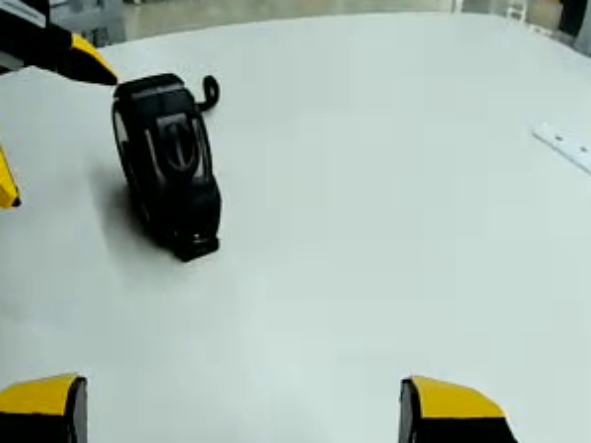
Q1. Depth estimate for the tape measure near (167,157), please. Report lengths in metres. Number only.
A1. 0.216

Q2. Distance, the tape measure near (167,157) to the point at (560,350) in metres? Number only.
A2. 0.249

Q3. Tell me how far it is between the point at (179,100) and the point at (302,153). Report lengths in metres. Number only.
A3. 0.129

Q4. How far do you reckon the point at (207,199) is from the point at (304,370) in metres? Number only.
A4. 0.108

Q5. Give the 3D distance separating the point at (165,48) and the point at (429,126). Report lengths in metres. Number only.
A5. 0.361

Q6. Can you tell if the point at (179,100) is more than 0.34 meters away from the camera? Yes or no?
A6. No.

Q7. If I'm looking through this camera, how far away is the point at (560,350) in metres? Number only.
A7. 0.201

